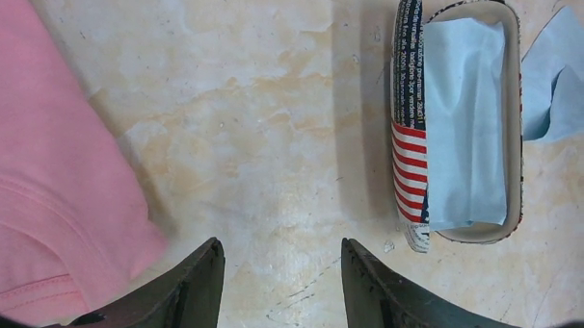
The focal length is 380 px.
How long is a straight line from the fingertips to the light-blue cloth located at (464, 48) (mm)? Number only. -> 190
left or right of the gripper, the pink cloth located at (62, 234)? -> left
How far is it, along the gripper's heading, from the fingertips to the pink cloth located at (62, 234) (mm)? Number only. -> 19
